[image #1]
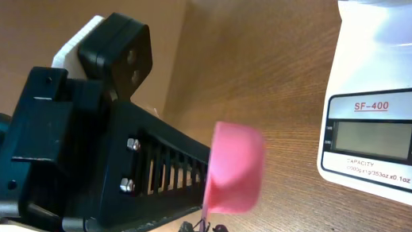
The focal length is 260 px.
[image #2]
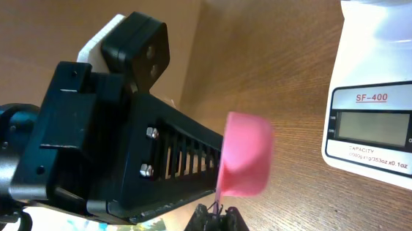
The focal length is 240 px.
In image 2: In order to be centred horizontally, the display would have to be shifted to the left.
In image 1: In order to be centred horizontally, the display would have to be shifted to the left.
